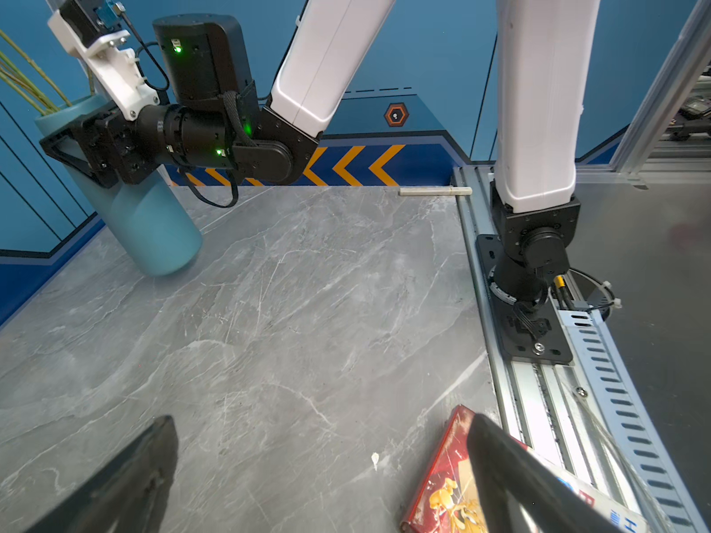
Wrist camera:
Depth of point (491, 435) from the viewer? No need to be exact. It's roughly 0.09 meters from the lens.
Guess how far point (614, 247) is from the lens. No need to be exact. Point (614, 247) sits about 0.48 meters away.
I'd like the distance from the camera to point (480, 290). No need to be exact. It's roughly 0.43 meters from the lens.
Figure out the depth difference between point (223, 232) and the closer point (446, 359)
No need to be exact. It's 0.17 meters deeper.
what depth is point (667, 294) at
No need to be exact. 0.42 meters.
